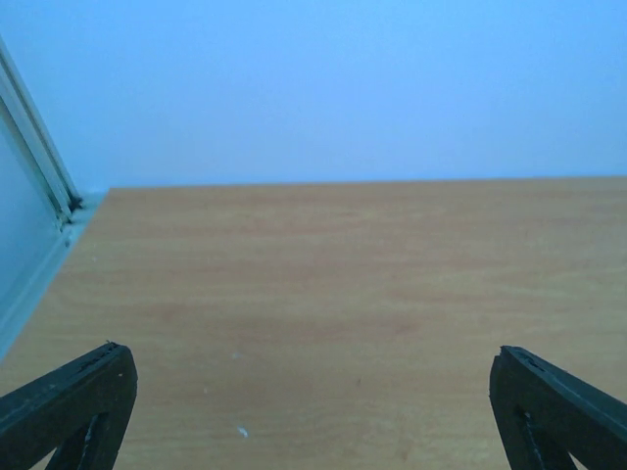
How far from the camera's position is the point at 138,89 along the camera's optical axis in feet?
1.392

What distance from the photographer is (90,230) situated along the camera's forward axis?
1.421 feet

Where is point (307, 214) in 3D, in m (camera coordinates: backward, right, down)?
(-0.452, -0.004, -0.020)

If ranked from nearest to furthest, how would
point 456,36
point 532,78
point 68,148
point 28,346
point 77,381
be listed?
point 77,381 < point 28,346 < point 456,36 < point 532,78 < point 68,148

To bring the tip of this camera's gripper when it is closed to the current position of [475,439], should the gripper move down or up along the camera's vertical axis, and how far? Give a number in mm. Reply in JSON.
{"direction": "down", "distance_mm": 109}

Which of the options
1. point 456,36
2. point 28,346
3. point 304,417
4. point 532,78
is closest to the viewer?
point 304,417

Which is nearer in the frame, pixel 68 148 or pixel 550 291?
pixel 550 291

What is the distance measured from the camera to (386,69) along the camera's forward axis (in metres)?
0.416

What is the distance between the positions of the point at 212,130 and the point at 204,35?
0.349ft

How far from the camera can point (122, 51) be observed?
1.303 ft

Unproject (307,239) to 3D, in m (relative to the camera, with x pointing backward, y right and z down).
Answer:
(-0.418, -0.004, 0.008)

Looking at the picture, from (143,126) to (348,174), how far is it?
259 millimetres

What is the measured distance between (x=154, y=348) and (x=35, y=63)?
33.2 centimetres

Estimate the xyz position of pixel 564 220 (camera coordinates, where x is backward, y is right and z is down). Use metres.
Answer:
(-0.441, 0.295, -0.013)

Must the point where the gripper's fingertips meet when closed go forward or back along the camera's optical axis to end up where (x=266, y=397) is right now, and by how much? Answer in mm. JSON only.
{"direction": "forward", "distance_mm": 190}

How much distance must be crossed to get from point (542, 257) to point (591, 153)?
20.2 centimetres

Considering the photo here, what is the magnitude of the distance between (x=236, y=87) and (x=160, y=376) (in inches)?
11.98

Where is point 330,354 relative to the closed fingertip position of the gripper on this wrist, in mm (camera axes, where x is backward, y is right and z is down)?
(-217, 16, 66)

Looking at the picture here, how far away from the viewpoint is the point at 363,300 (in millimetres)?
354

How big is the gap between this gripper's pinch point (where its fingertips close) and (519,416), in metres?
0.047

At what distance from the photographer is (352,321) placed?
0.336m

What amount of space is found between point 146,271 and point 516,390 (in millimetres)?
367

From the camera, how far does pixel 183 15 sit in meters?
0.376

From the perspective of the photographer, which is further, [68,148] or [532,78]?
[68,148]

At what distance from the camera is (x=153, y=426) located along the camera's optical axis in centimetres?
27.0

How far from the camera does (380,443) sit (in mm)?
260
